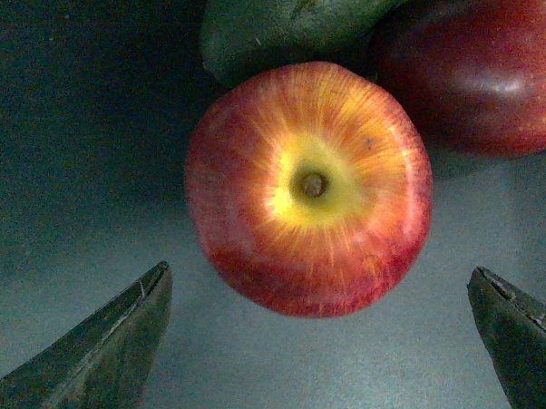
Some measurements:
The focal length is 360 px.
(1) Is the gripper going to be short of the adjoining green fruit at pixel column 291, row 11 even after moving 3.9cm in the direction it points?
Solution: yep
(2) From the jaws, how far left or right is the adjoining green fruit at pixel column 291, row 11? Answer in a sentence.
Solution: It's 0.8cm left.
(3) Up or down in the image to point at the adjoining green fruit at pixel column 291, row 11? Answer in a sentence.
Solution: It's up.
